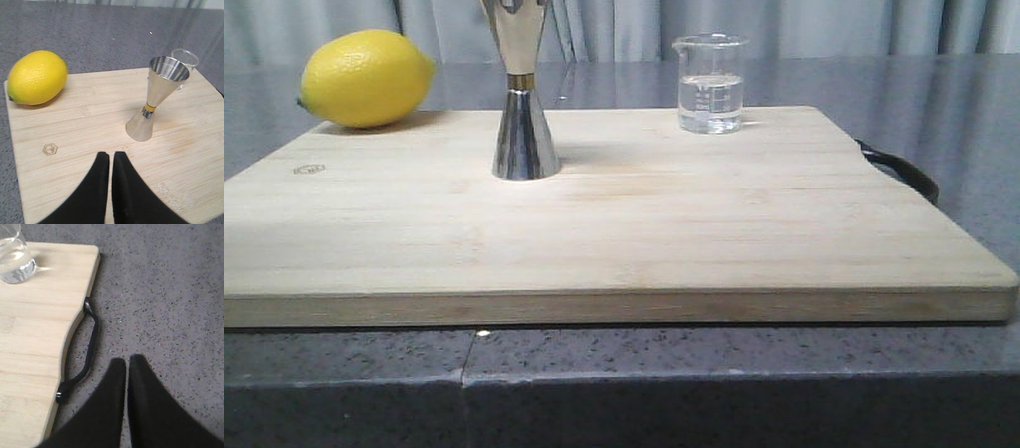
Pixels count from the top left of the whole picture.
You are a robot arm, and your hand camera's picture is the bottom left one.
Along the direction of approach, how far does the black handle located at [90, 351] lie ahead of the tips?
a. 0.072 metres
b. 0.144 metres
b.
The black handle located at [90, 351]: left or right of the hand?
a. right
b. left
b.
